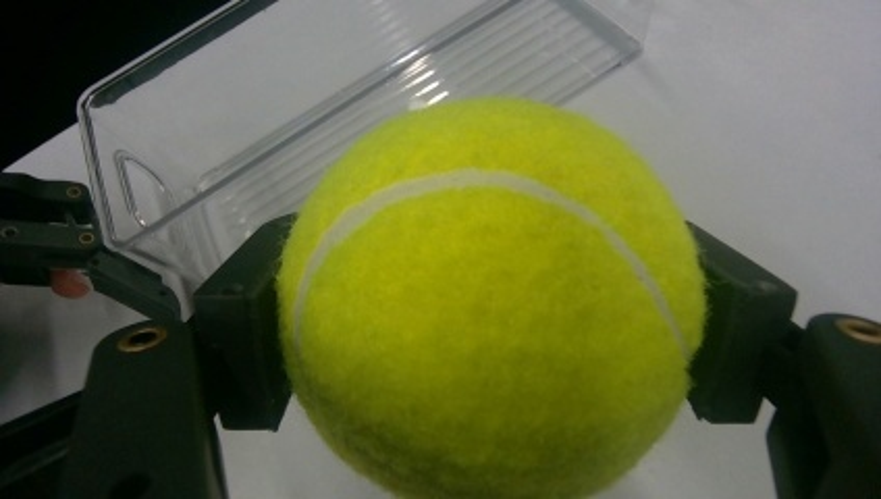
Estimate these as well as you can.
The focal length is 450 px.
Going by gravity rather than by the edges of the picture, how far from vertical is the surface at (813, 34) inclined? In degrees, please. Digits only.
90
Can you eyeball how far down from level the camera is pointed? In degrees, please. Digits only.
62
